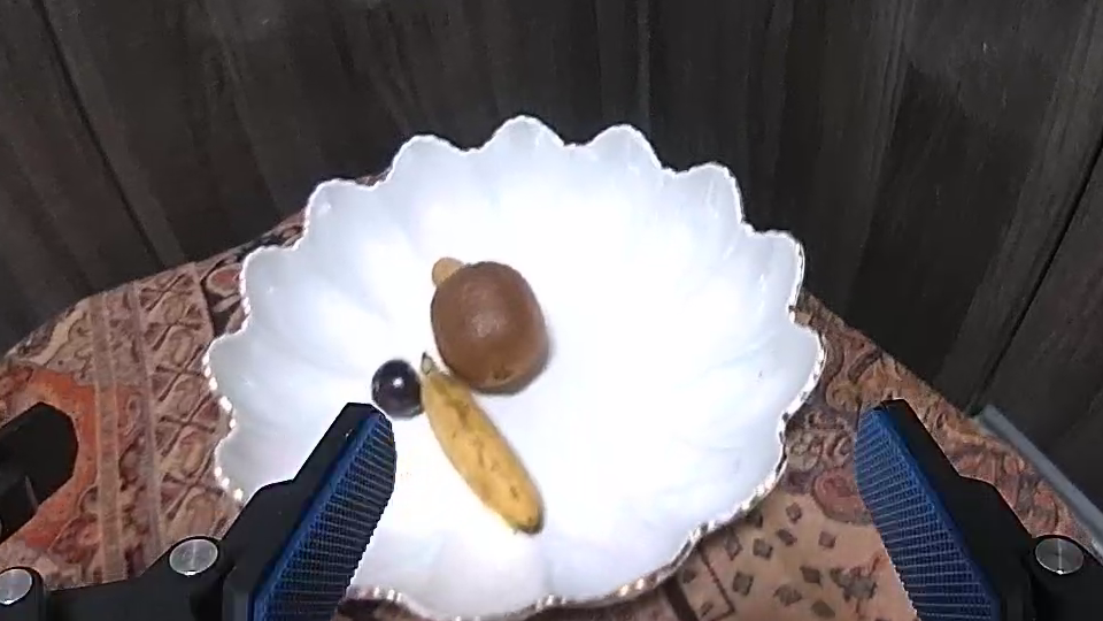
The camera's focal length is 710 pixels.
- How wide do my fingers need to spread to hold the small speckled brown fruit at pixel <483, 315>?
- 5.3 cm
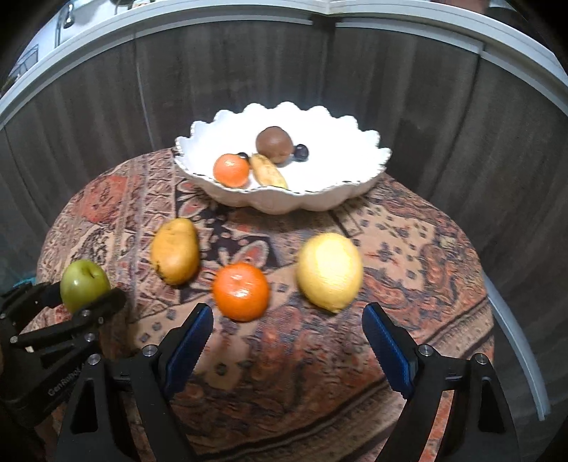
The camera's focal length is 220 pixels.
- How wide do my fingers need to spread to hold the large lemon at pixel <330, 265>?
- 5.4 cm
